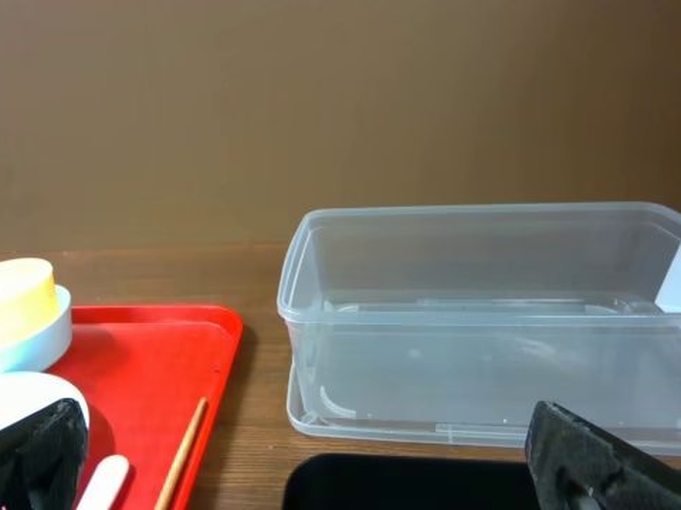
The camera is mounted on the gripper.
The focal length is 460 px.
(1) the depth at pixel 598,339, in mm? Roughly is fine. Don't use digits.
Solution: two hundred eighty millimetres
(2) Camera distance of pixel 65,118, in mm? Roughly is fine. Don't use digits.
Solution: five hundred fifty-eight millimetres
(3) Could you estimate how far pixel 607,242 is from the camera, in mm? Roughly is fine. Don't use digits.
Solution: four hundred twenty-eight millimetres
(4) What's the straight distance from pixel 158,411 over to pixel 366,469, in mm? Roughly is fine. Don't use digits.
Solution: one hundred eighty-two millimetres
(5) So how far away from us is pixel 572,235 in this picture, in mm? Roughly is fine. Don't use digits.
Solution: four hundred twenty-eight millimetres
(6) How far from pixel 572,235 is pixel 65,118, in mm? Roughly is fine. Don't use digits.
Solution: five hundred ninety-three millimetres
